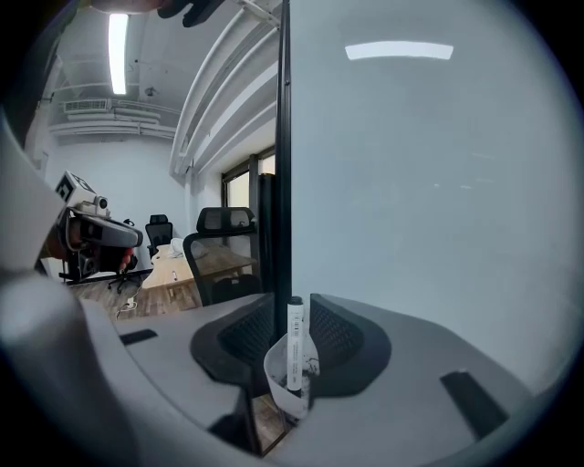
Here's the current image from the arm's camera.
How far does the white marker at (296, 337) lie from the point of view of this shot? about 10.4 cm
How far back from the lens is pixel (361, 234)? about 9.9 cm
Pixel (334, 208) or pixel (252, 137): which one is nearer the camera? pixel (334, 208)
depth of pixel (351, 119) about 9.1 cm
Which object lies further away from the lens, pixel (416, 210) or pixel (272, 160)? pixel (272, 160)
